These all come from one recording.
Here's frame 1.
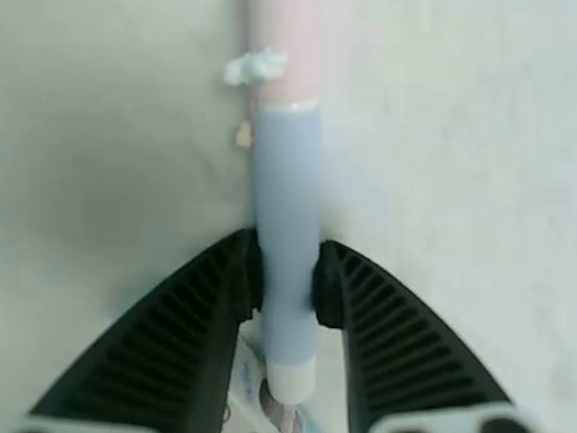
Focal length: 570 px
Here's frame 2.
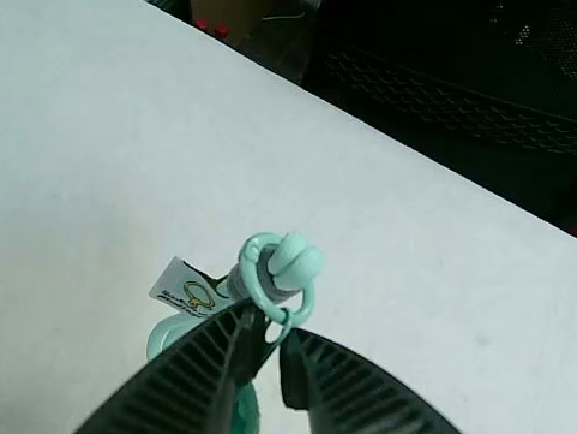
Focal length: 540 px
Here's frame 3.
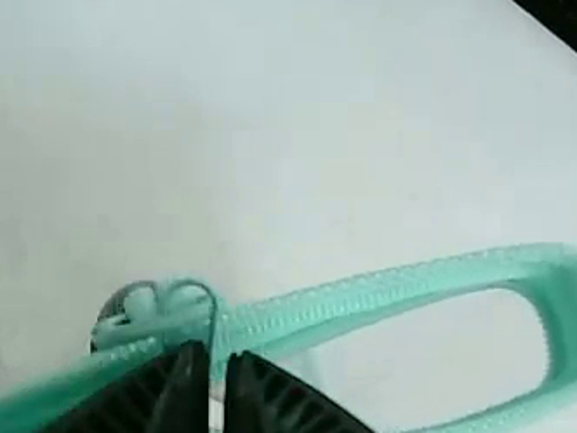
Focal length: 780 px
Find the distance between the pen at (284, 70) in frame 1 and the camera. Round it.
12 centimetres.
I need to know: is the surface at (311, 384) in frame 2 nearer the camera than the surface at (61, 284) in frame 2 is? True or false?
True.
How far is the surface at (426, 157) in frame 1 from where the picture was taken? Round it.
14 centimetres.
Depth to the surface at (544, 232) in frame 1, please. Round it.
15 centimetres.
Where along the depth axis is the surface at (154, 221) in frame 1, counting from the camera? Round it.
14 centimetres.
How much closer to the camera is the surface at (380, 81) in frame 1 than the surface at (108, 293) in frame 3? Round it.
20 centimetres.
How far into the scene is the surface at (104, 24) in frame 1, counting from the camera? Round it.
11 centimetres.
